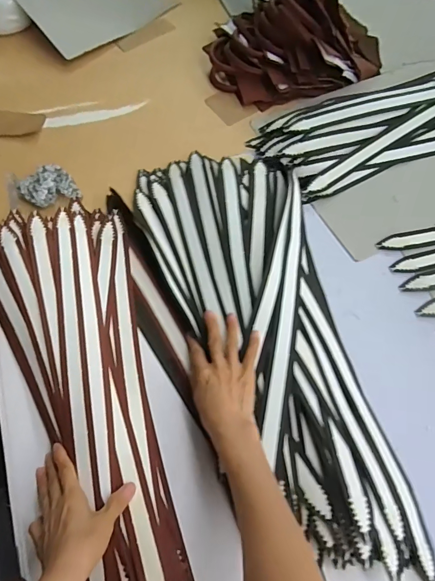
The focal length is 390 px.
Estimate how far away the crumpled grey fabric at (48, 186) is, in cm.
67.2
